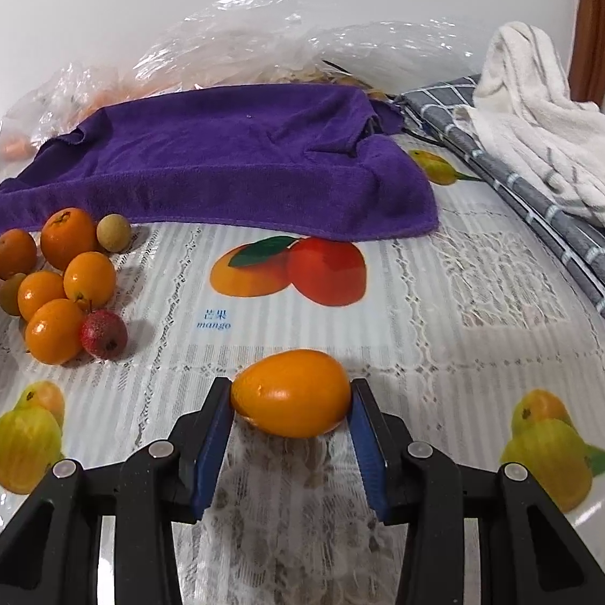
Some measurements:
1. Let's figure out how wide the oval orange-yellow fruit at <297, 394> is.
0.040 m
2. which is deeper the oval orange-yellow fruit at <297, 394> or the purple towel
the purple towel
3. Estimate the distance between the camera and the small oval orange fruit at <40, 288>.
0.145 m
